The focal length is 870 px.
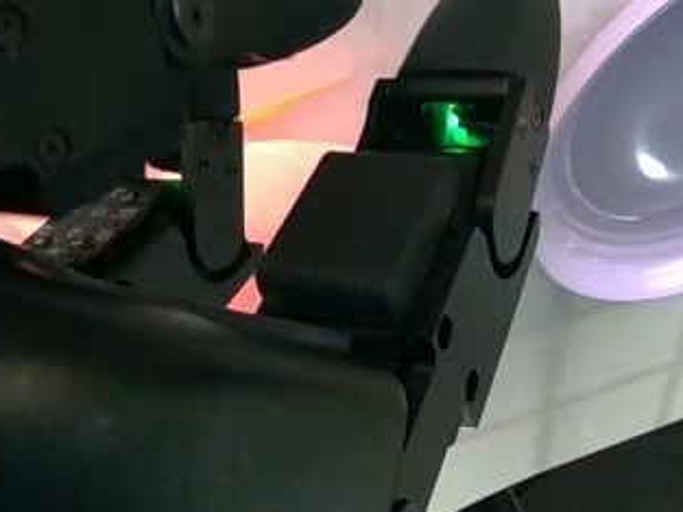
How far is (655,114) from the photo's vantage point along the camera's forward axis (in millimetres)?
336

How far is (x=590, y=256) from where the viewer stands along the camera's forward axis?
0.368 m

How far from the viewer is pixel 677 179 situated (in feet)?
1.208

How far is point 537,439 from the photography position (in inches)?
21.80

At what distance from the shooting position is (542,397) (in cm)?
51.0

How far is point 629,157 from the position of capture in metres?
0.351

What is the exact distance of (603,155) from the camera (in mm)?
344

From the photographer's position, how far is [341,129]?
0.304 m

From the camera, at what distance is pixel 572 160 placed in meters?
0.337
